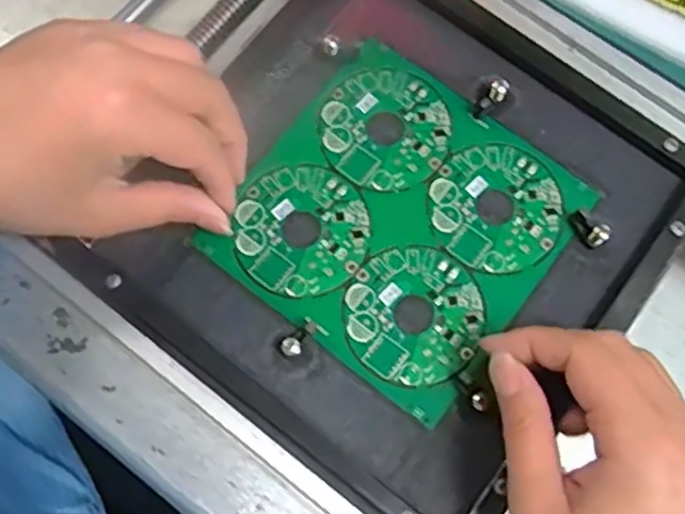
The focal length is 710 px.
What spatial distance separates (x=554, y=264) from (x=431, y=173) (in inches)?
2.97

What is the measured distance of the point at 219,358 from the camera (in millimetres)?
333

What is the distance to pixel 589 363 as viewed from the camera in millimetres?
270

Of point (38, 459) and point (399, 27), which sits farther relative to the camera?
point (38, 459)

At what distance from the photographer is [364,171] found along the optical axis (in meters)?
0.36

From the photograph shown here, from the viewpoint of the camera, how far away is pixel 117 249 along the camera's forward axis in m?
0.34

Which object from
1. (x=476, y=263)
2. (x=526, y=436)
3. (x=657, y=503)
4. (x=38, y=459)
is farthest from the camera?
(x=38, y=459)

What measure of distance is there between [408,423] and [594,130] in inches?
7.07

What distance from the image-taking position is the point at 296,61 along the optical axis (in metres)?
0.37

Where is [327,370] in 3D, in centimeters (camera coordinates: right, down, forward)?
(-0.7, 5.3, 33.2)

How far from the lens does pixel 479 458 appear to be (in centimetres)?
32.1

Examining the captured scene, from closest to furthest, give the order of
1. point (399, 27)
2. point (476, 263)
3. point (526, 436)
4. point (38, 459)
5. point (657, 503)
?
point (657, 503), point (526, 436), point (476, 263), point (399, 27), point (38, 459)

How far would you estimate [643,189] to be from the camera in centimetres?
35.7

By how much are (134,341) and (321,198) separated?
0.11 meters

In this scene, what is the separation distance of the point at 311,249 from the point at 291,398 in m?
0.07

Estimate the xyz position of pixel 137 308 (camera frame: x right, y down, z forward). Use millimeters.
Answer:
(-98, 25, 337)

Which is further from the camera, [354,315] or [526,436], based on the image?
[354,315]

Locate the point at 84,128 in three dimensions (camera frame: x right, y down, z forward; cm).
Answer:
(-9.7, -4.8, 26.7)

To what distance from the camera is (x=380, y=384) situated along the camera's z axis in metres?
0.33

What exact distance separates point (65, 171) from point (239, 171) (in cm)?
8.8

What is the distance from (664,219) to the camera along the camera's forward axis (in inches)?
13.72

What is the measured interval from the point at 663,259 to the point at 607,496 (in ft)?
0.45

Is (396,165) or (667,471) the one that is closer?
(667,471)
